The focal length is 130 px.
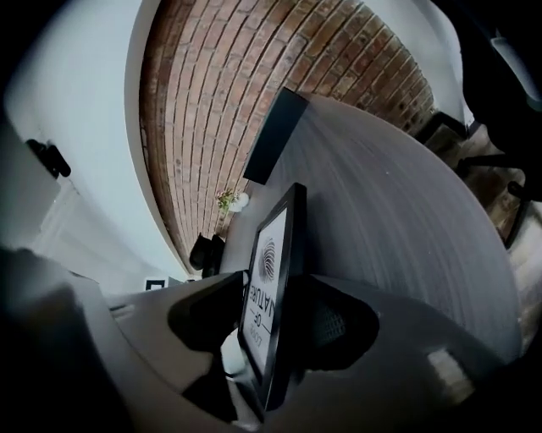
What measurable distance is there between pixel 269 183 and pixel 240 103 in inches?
15.50

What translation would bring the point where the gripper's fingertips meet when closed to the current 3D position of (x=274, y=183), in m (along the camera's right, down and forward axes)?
(0.016, -0.117, 0.176)

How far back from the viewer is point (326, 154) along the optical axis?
5.36 inches

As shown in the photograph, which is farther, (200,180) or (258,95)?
(200,180)

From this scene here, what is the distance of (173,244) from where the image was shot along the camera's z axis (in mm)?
1501

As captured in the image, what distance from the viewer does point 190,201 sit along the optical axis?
87.6cm

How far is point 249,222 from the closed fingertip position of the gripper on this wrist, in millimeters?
308

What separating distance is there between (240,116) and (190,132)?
0.866 feet

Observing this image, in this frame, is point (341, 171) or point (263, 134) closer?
point (341, 171)

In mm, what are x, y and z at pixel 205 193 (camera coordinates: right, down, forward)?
(-445, -125, 810)

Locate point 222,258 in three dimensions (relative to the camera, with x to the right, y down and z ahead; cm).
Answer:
(-39.6, 38.2, 97.1)

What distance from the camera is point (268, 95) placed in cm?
39.7

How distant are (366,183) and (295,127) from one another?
25.0 centimetres

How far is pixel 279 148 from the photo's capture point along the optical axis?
0.29 metres

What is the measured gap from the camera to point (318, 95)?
0.20 metres

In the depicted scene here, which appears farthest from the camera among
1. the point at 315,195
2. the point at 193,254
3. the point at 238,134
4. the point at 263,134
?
the point at 193,254

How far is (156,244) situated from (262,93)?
6.428ft

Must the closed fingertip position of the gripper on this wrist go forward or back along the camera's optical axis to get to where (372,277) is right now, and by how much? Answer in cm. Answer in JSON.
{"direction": "back", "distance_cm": 4.8}

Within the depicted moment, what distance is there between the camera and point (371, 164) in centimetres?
7.9

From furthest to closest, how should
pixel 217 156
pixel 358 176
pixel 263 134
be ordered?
pixel 217 156
pixel 263 134
pixel 358 176

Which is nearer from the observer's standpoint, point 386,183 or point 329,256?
point 386,183

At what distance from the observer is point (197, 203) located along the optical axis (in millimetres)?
891

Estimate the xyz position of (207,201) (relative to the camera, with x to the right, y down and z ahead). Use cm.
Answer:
(-46.6, -7.2, 87.5)

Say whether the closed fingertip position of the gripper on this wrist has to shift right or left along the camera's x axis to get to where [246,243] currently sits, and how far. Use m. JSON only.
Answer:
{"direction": "left", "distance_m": 0.063}

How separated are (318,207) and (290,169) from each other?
0.395 feet

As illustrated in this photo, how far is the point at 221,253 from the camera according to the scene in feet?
3.59

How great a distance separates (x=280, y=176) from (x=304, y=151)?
80mm
